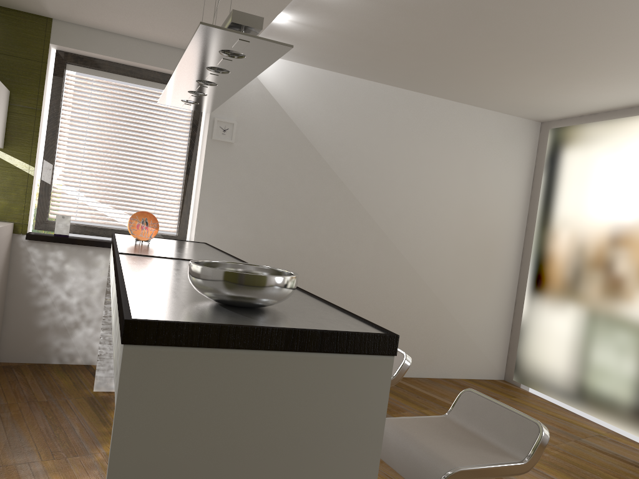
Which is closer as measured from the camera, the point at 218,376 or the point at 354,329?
the point at 218,376

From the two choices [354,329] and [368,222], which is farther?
[368,222]

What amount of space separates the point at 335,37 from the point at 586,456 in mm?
3511

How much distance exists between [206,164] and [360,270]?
1.71 metres

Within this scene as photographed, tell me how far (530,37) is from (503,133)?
2.19 m

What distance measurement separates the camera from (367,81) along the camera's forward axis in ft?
16.7

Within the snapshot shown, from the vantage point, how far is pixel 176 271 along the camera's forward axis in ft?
7.05

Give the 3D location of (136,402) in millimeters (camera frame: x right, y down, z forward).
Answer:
(-391, 349, 1185)

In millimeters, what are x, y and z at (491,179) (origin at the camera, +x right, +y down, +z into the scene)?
(1753, -614, 5643)

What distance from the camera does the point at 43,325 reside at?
4359 mm

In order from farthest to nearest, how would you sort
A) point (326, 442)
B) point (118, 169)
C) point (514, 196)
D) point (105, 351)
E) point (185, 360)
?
1. point (514, 196)
2. point (118, 169)
3. point (105, 351)
4. point (326, 442)
5. point (185, 360)

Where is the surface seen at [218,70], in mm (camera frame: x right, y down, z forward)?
(-465, -779, 2553)

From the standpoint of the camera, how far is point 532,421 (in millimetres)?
1786

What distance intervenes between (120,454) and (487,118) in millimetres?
5154

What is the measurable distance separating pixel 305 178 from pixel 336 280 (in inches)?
38.5

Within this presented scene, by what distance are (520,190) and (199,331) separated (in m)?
5.19

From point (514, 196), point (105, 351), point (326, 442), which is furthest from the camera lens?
point (514, 196)

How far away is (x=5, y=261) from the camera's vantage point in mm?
4037

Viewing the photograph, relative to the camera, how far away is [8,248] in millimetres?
4106

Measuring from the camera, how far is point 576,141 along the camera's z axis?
532cm

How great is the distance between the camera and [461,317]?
5639mm

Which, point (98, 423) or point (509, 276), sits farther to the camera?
point (509, 276)

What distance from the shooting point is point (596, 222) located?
4.99m
